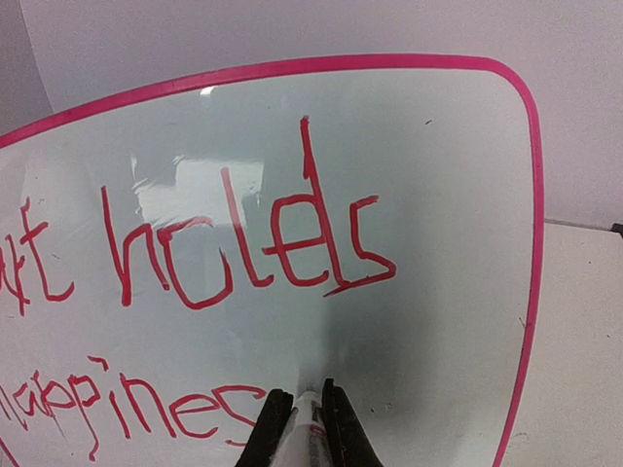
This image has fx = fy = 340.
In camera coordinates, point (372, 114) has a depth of 4.5 in.
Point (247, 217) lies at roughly 4.7 in from the camera.
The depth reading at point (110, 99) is 4.3 in.
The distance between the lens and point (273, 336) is 5.1 in.
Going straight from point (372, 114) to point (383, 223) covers 1.6 in.
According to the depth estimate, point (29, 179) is 4.4 in from the camera.
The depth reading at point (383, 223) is 4.8 in.
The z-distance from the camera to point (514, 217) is 4.8 in.
